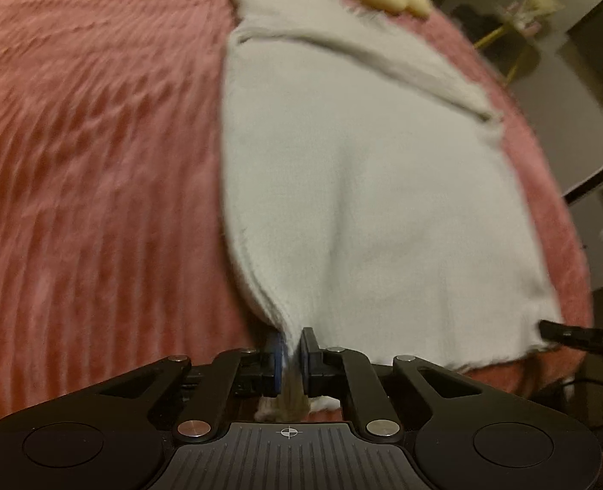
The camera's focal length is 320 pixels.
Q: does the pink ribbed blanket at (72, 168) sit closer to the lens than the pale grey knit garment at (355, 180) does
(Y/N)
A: Y
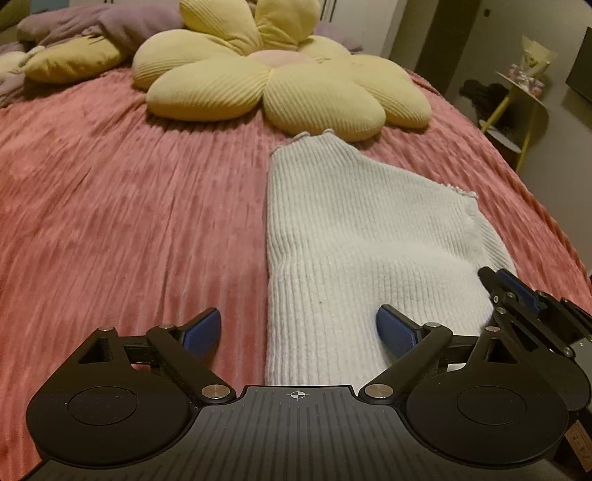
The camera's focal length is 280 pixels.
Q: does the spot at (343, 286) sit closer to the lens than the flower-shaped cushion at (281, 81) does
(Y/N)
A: Y
